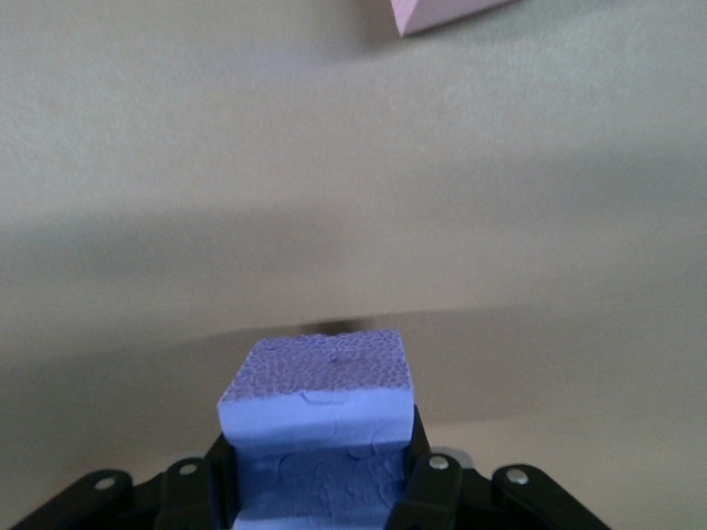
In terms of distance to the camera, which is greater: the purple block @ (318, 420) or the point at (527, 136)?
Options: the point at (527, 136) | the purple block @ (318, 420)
the point at (527, 136)
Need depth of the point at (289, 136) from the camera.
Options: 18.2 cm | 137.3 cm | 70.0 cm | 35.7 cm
18.2 cm
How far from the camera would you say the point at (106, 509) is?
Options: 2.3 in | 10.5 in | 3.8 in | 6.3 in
3.8 in
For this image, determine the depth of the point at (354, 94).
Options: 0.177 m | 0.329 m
0.177 m
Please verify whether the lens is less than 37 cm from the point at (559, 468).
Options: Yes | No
Yes
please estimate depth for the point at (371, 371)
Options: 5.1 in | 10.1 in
5.1 in
